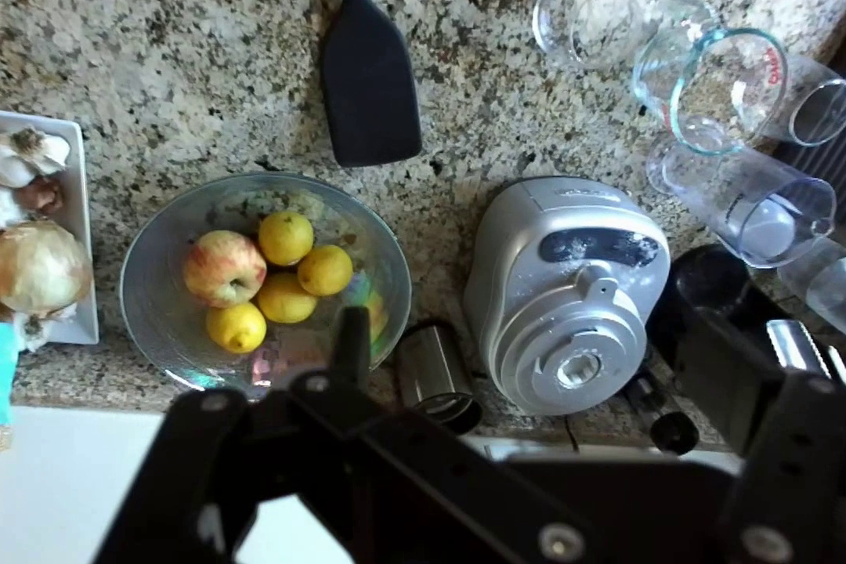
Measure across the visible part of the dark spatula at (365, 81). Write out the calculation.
True span ≈ 9.0 cm
Edges: (323, 89), (412, 73)
Span in pixels = √((412 - 323)² + (89 - 73)²) = 90 px
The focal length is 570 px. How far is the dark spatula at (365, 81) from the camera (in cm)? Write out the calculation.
Distance = focal length × true span / span in pixels = 570 × 9.0 / 90 = 57.0 cm
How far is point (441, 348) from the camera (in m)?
0.737
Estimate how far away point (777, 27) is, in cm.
63.3
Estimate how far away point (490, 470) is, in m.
0.085
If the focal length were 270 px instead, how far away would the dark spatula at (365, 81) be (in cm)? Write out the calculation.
Distance = focal length × true span / span in pixels = 270 × 9.0 / 90 = 27.0 cm
